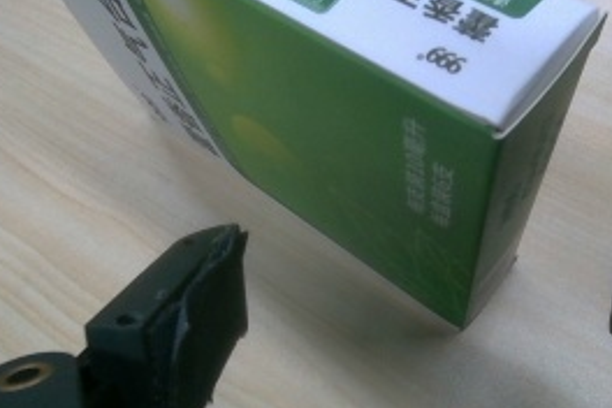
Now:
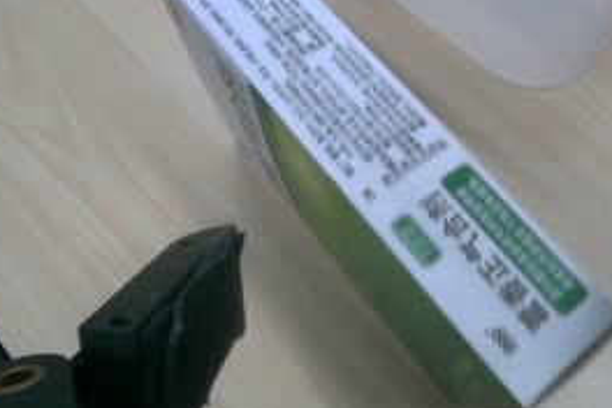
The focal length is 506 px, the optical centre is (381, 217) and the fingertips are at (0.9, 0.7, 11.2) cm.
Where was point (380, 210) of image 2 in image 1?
out of view
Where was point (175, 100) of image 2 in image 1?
[77, 93]
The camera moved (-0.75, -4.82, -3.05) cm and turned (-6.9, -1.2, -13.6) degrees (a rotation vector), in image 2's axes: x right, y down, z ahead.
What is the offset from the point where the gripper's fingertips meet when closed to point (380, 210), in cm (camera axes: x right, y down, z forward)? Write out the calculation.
Match in image 1: out of view, so can't triangulate
Depth by eye: about 10.2 cm
Right of the camera = (x - centre x) * depth / focal length = (380 - 381) * 10.2 / 506 = 0.0 cm
Down from the camera = (y - centre y) * depth / focal length = (210 - 217) * 10.2 / 506 = -0.1 cm
Offset = (right, down, depth) - fingertips = (0.0, -0.1, 10.2) - (0.9, 0.7, 11.2) = (-0.9, -0.8, -1.0) cm
Between the fingers? maybe
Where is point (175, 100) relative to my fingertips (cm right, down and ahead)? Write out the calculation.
Match in image 1: (77, 93)
Lens distortion: small
Without the rotation = (77, 93) rotated by (6.9, 1.2, 13.6) degrees = (124, -42)
Shift in y = -42 - 100 = -142 px
Pixels from centre = -42 - 217 = -259 px
Depth = (focal length * move down - pixels from centre * move ahead) / shift = (506 * (-4.82) - (-259) * (-3.05)) / (-142) = (-2438.92 - 789.95) / (-142) = -3228.87 / (-142) = 22.7 cm
Right of the camera = (x - centre x) * depth / focal length = (175 - 381) * 22.7 / 506 = -9.2 cm
Down from the camera = (y - centre y) * depth / focal length = (100 - 217) * 22.7 / 506 = -5.2 cm
Offset = (right, down, depth) - fingertips = (-9.2, -5.2, 22.7) - (0.9, 0.7, 11.2) = (-10.1, -5.9, 11.5) cm
Between the fingers? no
